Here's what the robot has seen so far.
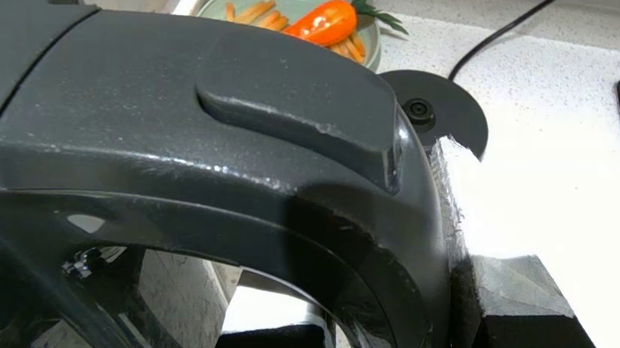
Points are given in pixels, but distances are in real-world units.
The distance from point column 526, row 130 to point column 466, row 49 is 12.4 cm.
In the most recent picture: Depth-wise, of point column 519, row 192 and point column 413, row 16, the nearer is point column 519, row 192.
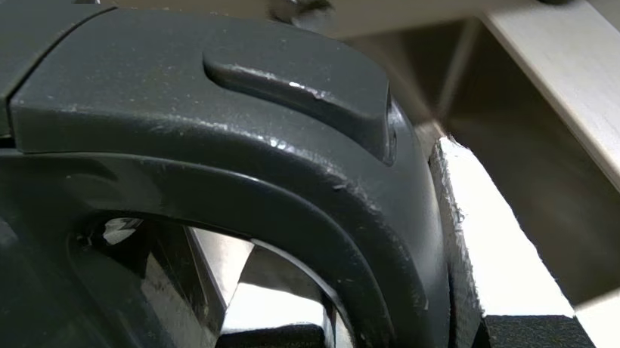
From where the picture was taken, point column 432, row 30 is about 63.4 cm away.
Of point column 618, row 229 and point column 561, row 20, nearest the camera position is point column 618, row 229.
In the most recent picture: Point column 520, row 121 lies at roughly 60.7 cm from the camera.
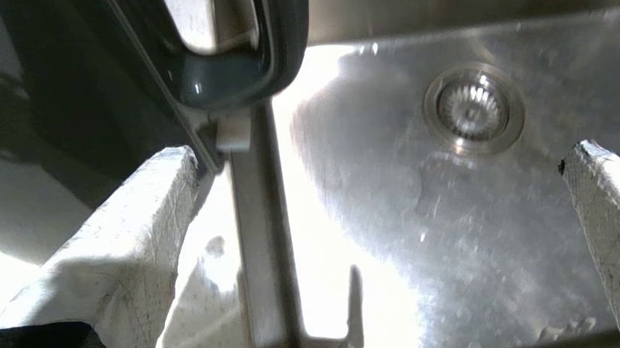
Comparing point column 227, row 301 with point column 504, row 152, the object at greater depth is point column 504, row 152.
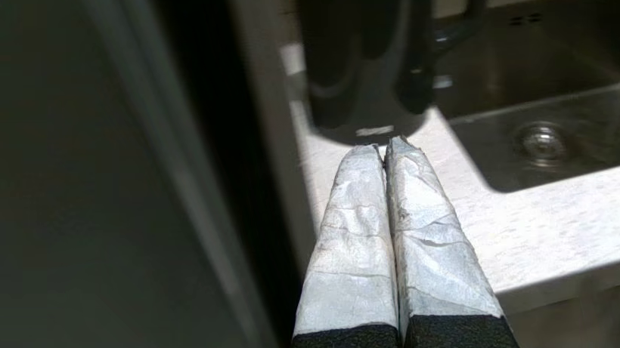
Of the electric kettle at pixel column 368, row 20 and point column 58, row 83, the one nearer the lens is point column 58, row 83.
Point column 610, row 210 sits 41.7 cm from the camera.
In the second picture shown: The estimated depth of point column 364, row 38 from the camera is 62.1 cm.
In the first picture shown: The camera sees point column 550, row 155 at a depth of 46.4 cm.
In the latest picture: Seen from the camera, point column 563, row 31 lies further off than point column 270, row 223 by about 50.5 cm.
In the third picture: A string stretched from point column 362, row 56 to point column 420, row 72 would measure 6.9 cm.
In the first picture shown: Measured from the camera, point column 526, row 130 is 48.3 cm away.
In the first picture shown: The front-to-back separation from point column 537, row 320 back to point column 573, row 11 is 46.9 cm.
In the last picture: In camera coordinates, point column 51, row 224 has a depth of 16.3 cm.
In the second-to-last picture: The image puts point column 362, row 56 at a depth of 56.6 cm.
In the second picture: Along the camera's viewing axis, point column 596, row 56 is 60.2 cm out.
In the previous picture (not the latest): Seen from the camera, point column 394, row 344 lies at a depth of 45.5 cm.
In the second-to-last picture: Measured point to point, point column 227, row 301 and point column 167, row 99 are 12.0 cm apart.
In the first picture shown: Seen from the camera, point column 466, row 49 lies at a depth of 54.8 cm.
